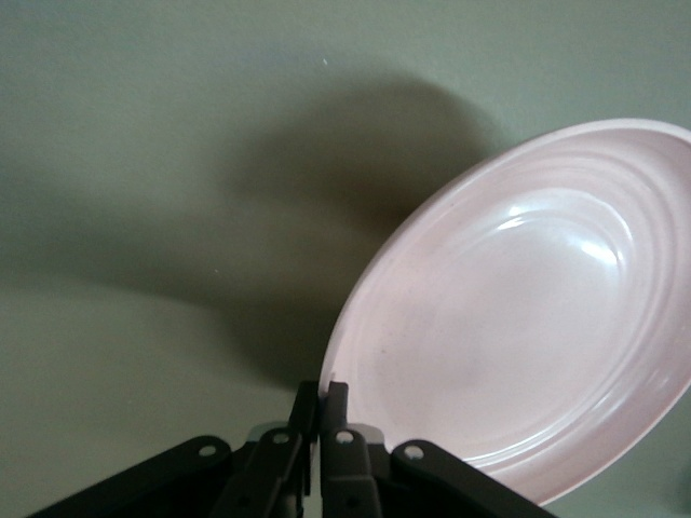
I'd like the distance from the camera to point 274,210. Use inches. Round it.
Roughly 9 in from the viewpoint.
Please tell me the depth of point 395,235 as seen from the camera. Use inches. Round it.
I'd say 6 in.
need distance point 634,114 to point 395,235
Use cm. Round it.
Looks like 20 cm.
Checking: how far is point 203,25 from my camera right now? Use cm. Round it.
18 cm from the camera.
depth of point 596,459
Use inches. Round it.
About 8 in.
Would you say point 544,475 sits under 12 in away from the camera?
yes
